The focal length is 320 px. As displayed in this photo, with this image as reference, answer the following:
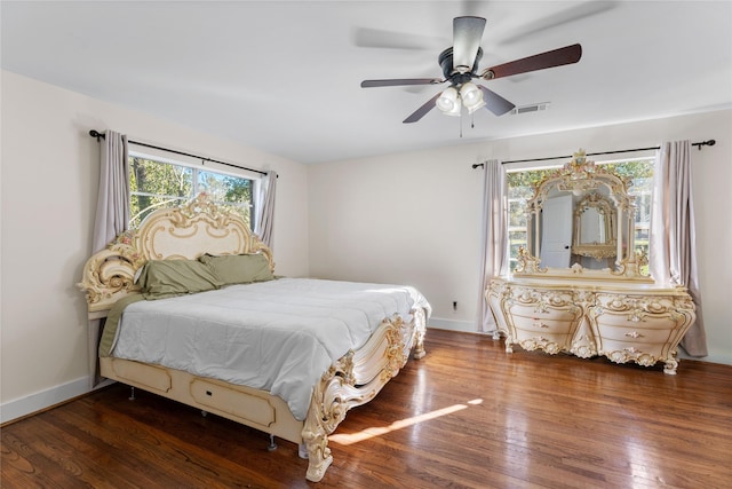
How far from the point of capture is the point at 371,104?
9.59 feet

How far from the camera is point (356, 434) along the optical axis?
2.10 metres

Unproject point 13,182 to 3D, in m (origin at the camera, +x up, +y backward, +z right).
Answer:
(0.46, -2.33, -2.60)

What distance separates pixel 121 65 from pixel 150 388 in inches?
93.6

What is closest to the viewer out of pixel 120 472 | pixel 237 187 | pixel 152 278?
pixel 120 472

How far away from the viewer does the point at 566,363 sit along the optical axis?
3.24 metres

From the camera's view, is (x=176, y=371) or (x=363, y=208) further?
(x=363, y=208)

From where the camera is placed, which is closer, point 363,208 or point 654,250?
point 654,250

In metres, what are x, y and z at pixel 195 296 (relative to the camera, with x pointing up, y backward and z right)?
(-0.47, -2.89, -1.57)

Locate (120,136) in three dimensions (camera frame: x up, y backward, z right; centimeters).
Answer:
(97, -284, -221)

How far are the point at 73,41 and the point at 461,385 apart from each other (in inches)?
147

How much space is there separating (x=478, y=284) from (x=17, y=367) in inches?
176

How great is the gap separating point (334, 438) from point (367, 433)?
221 millimetres

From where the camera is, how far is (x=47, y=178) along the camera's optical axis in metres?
2.50

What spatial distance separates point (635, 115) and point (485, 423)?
338 cm

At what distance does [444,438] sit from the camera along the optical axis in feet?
6.72

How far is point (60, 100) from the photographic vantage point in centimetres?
256

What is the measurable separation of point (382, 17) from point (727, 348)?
4431 mm

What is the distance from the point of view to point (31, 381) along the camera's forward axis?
2414mm

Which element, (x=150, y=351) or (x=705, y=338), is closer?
(x=150, y=351)

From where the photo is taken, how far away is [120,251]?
9.23 ft

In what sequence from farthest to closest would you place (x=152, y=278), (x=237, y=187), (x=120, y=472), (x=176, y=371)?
(x=237, y=187) → (x=152, y=278) → (x=176, y=371) → (x=120, y=472)

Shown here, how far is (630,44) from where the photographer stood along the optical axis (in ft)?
6.59
